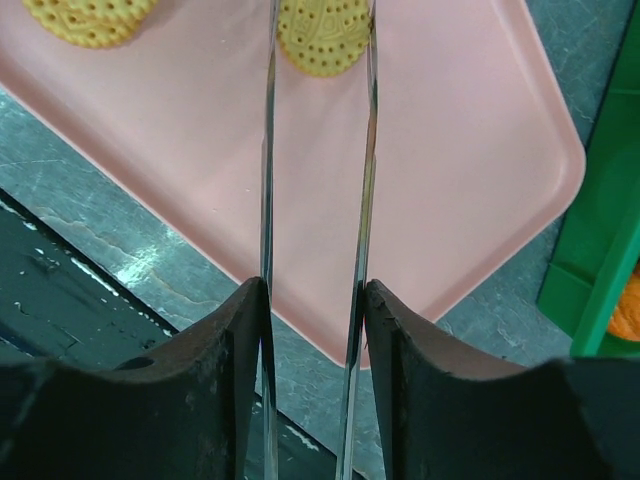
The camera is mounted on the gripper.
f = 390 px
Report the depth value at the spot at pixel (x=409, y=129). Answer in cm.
23.1 cm
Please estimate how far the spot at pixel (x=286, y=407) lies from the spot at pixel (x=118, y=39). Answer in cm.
25.8 cm
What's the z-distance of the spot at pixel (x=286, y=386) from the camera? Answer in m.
0.289 m
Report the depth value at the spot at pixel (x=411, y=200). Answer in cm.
25.1 cm
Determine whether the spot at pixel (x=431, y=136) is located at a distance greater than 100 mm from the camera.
yes
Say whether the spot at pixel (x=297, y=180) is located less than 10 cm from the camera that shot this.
no
